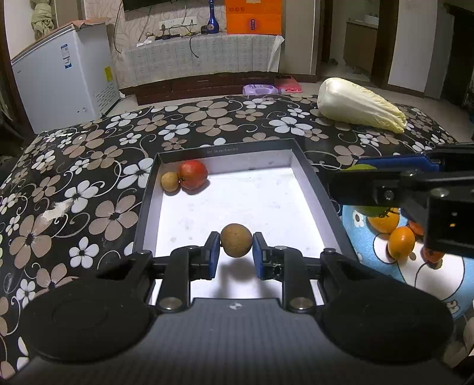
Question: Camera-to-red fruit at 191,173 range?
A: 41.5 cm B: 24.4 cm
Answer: B

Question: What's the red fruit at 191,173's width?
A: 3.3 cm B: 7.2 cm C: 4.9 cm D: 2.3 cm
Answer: A

